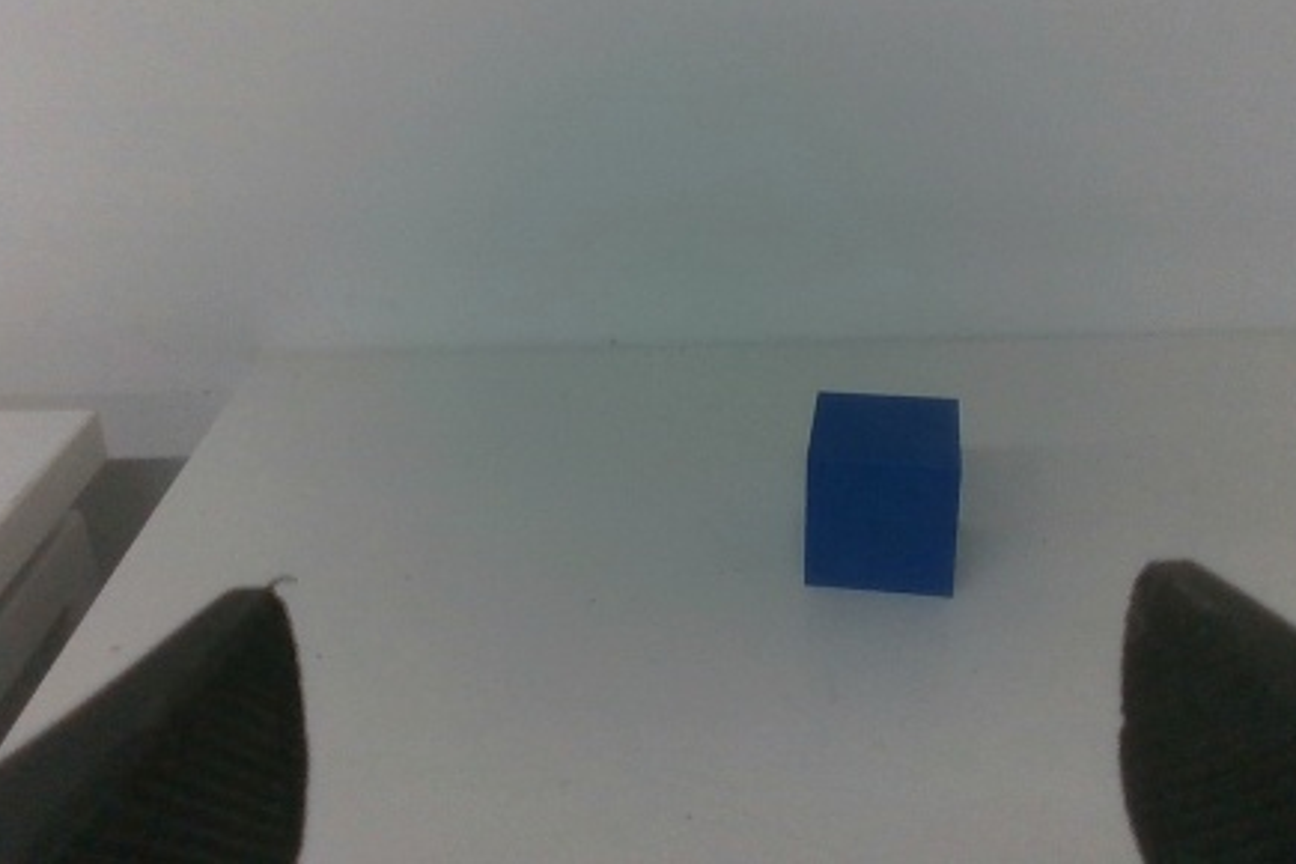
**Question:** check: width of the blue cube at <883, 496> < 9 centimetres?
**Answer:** Yes.

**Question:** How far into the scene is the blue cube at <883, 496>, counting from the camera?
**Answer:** About 0.448 metres.

